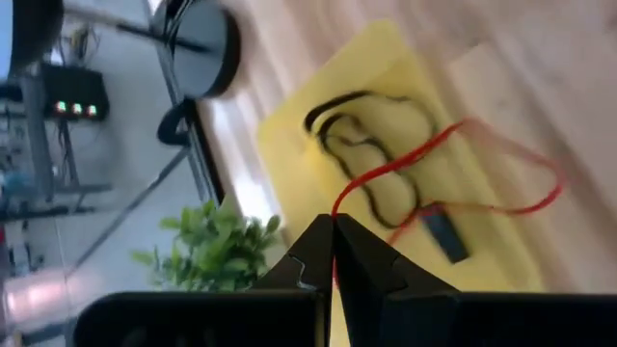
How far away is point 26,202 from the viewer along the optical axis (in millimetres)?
3379

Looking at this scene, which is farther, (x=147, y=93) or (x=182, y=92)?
(x=147, y=93)

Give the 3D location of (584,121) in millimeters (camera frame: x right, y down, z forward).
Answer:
(198, -39, 224)

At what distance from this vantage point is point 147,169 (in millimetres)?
2732

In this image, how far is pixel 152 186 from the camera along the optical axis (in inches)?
104.75

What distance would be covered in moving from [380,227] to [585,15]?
0.774 ft

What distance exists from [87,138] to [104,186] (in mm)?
679

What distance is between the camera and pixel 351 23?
343 millimetres

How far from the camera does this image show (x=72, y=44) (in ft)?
11.368

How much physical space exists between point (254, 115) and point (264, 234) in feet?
0.614

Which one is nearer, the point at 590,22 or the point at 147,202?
the point at 590,22

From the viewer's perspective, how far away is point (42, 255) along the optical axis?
11.963ft

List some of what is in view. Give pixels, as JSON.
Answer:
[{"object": "red rubber band", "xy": [453, 153]}]

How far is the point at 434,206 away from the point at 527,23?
166 mm

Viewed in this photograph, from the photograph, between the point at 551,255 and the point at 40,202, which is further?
the point at 40,202

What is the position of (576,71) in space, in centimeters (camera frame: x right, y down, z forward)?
(19.4, -7.6, 22.6)

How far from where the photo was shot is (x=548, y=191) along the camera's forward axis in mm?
239

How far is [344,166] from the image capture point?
355 millimetres
